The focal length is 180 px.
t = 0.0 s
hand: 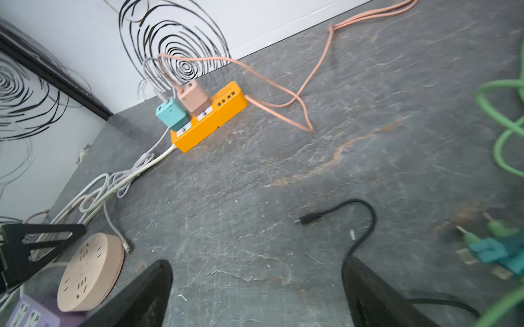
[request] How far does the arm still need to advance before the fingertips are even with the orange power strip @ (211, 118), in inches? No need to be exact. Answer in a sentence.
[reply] Moving straight along its axis, the tool tip reaches the level of the orange power strip @ (211, 118) after 11 inches.
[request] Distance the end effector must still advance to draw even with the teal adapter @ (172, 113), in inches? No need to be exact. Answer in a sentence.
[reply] The forward distance from the fingertips along the gripper's axis to the teal adapter @ (172, 113) is 11 inches.
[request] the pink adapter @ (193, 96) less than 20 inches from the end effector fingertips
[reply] Yes
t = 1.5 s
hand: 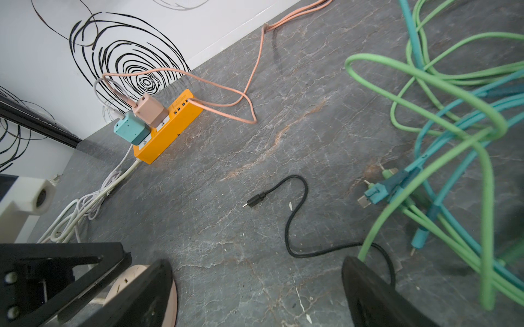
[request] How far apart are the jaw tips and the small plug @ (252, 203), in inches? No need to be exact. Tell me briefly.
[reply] The small plug @ (252, 203) lies roughly 5 inches from the fingertips.
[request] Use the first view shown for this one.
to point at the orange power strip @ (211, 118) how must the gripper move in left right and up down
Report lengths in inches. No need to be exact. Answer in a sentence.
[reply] Aligning the claw with the orange power strip @ (211, 118) in the end effector's frame takes 3 inches to the left and 0 inches up.
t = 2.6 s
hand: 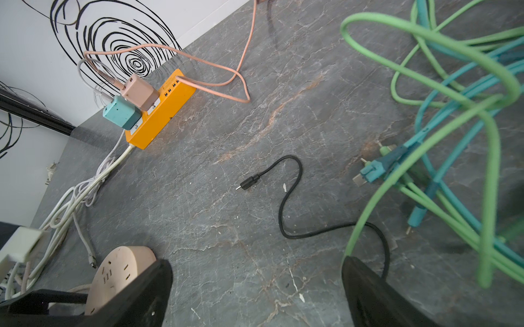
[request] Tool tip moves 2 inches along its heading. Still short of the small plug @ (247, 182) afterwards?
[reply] Yes
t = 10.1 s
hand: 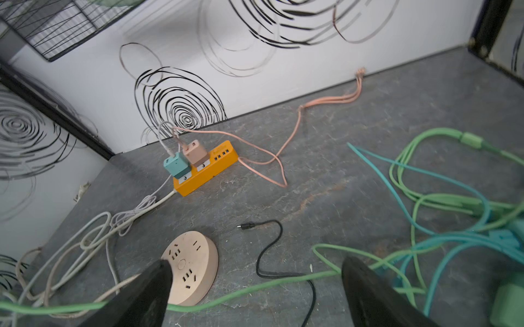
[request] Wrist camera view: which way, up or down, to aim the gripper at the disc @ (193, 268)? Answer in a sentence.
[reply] To face the disc @ (193, 268) head-on, the arm should shift in its camera frame down.
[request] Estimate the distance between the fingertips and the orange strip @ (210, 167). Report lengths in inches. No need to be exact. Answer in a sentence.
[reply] The straight-line distance between the gripper tips and the orange strip @ (210, 167) is 13 inches.
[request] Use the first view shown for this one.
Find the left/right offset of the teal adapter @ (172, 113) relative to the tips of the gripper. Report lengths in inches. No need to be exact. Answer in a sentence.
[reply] The TCP must translate sideways to align with the teal adapter @ (172, 113), by 6 inches to the left.
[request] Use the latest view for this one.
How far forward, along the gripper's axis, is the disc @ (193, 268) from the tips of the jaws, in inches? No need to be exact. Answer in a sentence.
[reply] In the gripper's forward direction, the gap from the tips to the disc @ (193, 268) measures 5 inches.
